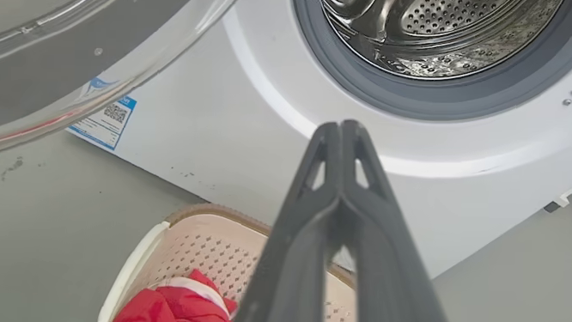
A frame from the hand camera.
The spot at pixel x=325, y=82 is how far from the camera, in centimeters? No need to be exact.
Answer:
51
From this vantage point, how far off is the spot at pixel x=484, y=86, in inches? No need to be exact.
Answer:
19
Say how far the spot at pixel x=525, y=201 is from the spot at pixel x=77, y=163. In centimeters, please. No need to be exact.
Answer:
62
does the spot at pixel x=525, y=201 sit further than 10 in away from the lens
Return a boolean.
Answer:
True
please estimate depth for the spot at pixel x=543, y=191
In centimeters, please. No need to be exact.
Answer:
53
